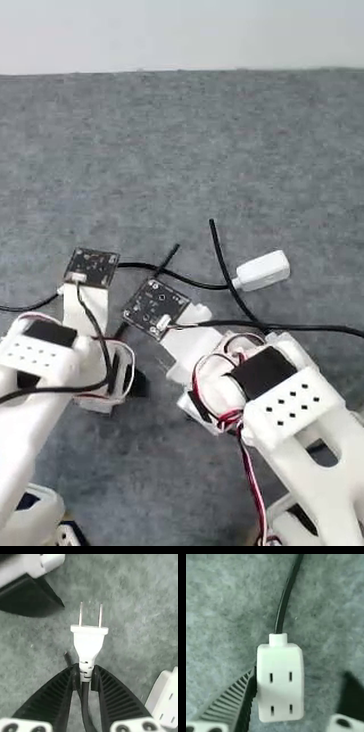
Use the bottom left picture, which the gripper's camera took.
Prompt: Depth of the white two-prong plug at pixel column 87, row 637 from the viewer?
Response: about 4.5 inches

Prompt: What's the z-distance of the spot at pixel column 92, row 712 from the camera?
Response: about 7.0 inches

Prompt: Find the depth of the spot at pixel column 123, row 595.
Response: about 6.0 inches

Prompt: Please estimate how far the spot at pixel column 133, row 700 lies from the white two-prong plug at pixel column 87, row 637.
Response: about 1.9 inches

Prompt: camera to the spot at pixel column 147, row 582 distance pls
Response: about 5.9 inches

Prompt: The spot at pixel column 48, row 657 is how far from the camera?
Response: about 6.3 inches

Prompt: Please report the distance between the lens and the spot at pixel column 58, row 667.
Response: about 6.5 inches

